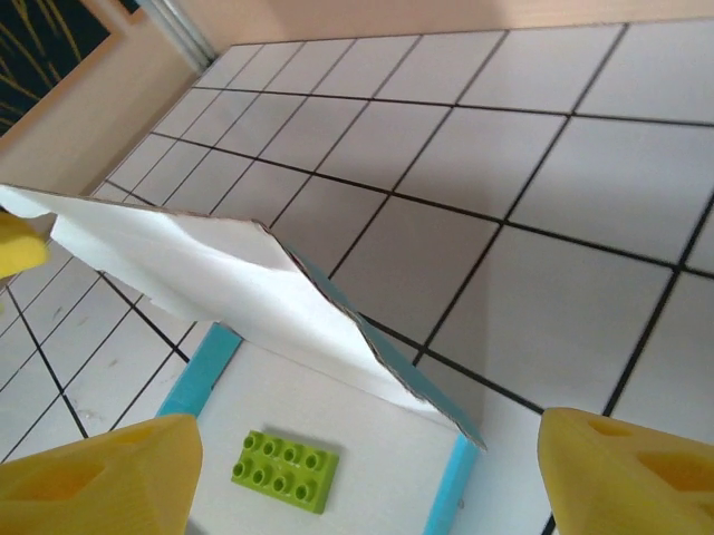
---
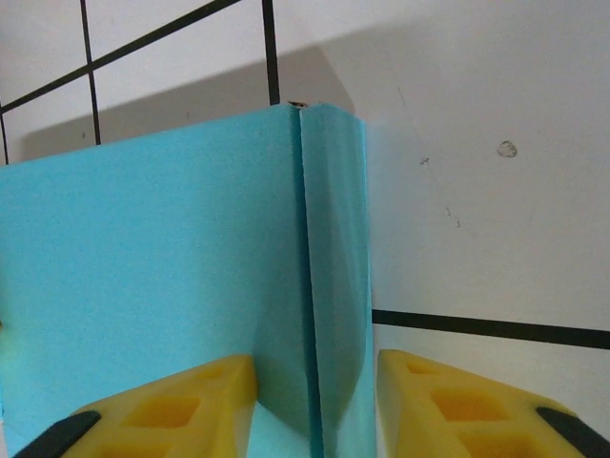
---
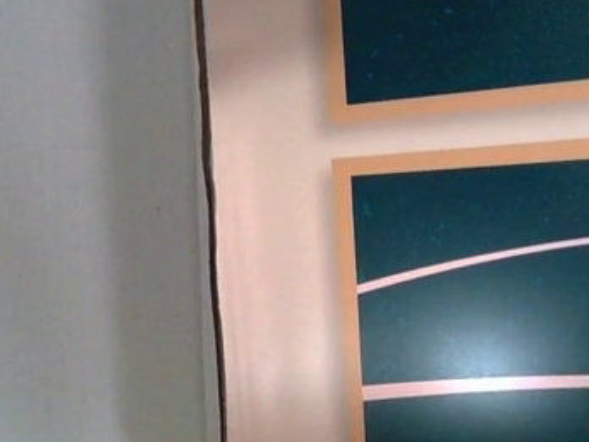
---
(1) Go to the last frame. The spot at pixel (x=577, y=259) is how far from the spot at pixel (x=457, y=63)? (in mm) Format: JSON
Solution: {"value_mm": 132}
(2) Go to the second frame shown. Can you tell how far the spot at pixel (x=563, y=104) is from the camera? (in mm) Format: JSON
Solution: {"value_mm": 77}
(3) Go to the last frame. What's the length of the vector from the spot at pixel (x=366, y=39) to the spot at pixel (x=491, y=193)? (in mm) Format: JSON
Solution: {"value_mm": 117}
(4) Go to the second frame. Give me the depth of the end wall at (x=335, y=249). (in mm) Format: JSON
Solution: {"value_mm": 86}
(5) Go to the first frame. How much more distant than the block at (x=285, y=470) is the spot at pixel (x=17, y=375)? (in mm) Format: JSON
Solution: {"value_mm": 218}
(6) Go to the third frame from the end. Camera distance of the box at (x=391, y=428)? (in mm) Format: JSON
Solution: {"value_mm": 249}
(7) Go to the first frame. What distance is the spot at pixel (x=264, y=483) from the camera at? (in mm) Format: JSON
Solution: {"value_mm": 253}
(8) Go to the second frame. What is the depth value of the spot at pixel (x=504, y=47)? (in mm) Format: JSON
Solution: {"value_mm": 81}
